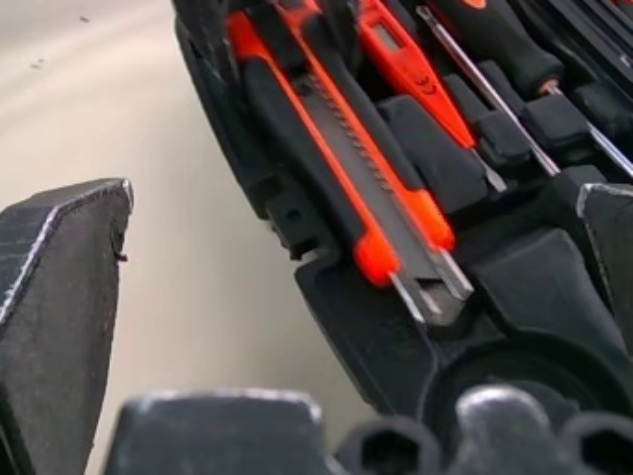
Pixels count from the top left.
Depth comparison between the point at (385, 362) and the point at (580, 141): which is farther? -> The point at (580, 141)
Depth comparison between the point at (554, 143) and the point at (234, 409): which is farther? -> The point at (554, 143)
Depth comparison between the point at (106, 242) and the point at (515, 56): which is farther? -> The point at (515, 56)
What's the range from the camera to the point at (90, 12)? Roughly is fine. -> About 33 cm
Calculate the distance from the point at (90, 12) to the point at (580, 141). Roughly is fine. -> About 22 cm
